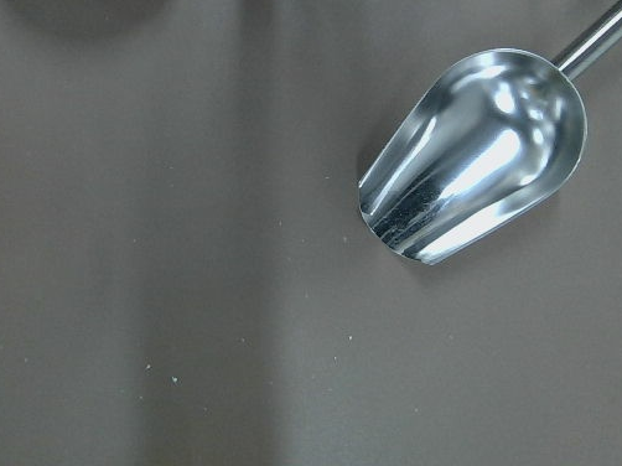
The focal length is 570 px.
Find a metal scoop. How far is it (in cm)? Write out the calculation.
Location: (491, 143)
Opposite edges: (498, 50), (573, 170)
Apparent size = √((573 - 498)² + (170 - 50)²) = 142 px
Actual size ≈ 8.5 cm
Distance from the camera = focal length × actual size / apparent size = 570 × 8.5 / 142 = 34.1 cm
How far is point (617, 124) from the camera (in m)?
0.381
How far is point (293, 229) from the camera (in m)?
0.382
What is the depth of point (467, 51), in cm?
39.0
